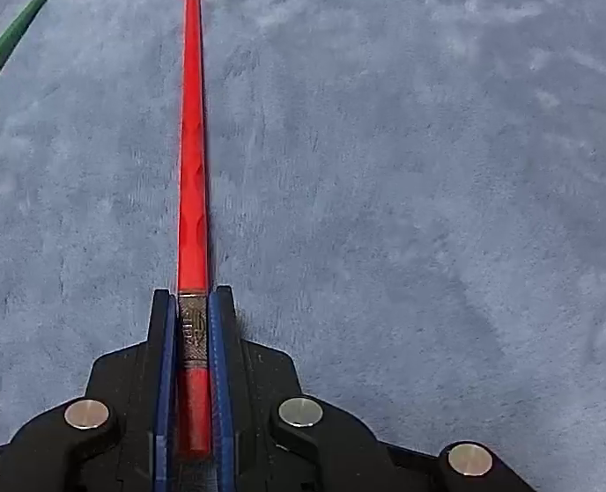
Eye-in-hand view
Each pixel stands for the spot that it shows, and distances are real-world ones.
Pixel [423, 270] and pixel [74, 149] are 11.9 cm apart.
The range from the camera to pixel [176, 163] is 16.6 cm.
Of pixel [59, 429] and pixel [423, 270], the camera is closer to pixel [59, 429].
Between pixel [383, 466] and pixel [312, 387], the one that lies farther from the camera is pixel [312, 387].
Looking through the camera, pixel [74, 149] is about 17.0 cm away.
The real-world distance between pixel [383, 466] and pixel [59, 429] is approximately 4.4 cm.
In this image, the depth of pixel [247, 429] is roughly 7.5 cm.
